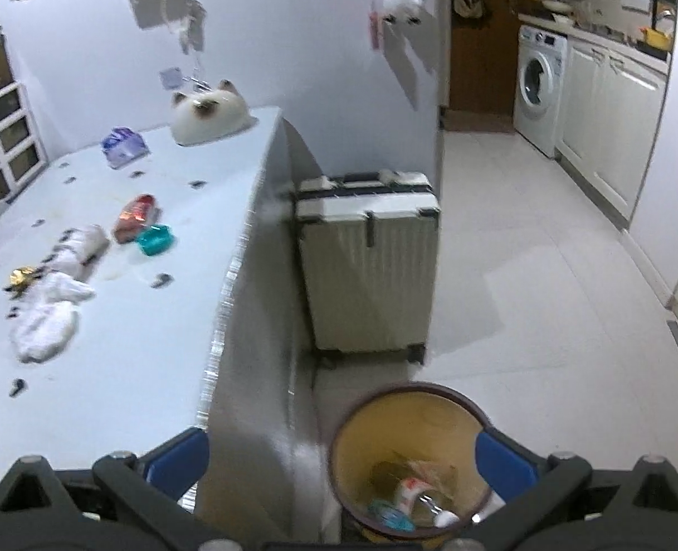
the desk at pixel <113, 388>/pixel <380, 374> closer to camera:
The desk at pixel <113, 388>
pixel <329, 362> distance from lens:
50 inches
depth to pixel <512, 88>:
110 inches
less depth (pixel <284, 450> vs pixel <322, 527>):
Pixel <284, 450>
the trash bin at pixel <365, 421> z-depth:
24 inches
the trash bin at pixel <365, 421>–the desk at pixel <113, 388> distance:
15 inches
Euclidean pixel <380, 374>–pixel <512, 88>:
105 inches
